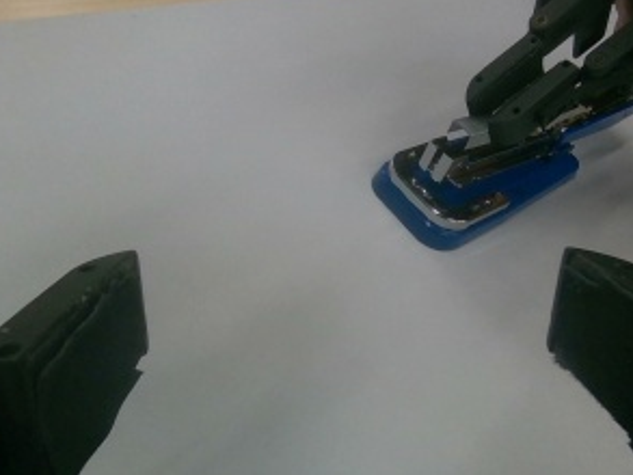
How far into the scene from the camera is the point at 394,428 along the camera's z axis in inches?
6.61

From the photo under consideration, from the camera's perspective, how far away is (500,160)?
0.24 metres

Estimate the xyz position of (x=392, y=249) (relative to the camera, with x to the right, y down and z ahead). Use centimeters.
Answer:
(3.6, 0.6, 22.3)

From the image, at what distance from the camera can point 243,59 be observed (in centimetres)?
30.0

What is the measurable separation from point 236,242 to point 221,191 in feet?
0.11

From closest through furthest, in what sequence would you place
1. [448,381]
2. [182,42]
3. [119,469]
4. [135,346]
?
[135,346]
[119,469]
[448,381]
[182,42]

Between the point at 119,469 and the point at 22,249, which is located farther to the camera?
the point at 22,249

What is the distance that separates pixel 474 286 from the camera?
0.22m

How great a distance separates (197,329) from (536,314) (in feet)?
0.50

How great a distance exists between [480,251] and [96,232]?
0.588 ft

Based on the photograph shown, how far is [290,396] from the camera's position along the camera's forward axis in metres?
0.17

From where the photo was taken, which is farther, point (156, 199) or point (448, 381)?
point (156, 199)

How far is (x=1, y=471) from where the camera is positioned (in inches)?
2.42

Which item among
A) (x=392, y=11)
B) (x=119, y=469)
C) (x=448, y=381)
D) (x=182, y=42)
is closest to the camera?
(x=119, y=469)

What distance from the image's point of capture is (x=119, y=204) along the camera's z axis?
0.20m

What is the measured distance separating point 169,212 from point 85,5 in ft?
0.75

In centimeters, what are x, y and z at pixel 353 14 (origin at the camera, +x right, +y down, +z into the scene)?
(2.9, -17.9, 37.7)

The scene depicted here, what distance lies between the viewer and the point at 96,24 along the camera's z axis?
0.949 ft

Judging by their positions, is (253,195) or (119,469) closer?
(119,469)

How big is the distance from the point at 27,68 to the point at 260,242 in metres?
0.17

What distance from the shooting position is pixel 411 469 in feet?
0.52

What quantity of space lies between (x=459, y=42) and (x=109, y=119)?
28.6 centimetres

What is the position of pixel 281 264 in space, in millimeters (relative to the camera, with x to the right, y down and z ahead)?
(-15, 12, 204)
